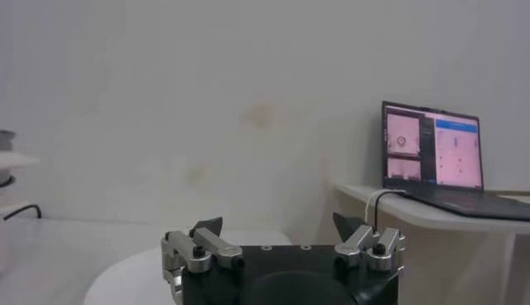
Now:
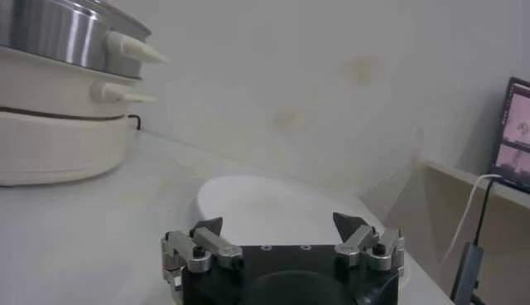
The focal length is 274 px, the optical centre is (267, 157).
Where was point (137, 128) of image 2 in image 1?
[38, 217]
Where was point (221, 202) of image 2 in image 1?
[119, 291]
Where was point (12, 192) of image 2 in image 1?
out of view
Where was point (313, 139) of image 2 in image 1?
[228, 188]
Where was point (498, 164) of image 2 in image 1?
[389, 176]
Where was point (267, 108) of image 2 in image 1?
[176, 168]
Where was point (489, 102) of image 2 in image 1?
[372, 123]
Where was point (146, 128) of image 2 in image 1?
[48, 215]
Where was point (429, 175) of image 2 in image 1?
[339, 197]
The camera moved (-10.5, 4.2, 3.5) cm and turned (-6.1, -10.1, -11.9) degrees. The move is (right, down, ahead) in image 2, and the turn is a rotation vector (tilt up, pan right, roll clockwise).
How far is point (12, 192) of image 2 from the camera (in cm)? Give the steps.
In image 1: out of view, so can't triangulate
Estimated depth ≈ 29.9 cm
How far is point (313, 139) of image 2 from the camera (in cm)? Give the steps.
In image 1: (228, 188)
Lens distortion: small
Corrected for the turn = (228, 188) rotated by (6.1, 10.1, 11.9) degrees = (274, 155)
Disparity in x = 274 - 313 = -39 px
Pixels from centre = 274 - 267 = 7 px
Depth = (focal length × move right - pixels from centre × move ahead) / disparity = (274 × (-10.5) - 7 × 3.5) / (-39) = (-2877 - 24.5) / (-39) = -2901.5 / (-39) = 74.4 cm
